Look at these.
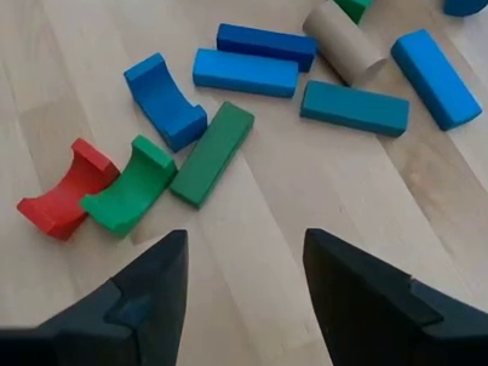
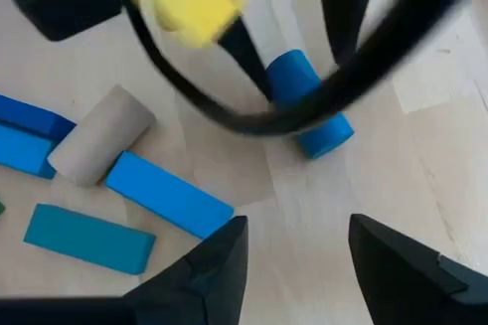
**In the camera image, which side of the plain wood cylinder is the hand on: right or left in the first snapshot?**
left

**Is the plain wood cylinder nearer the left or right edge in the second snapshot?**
left

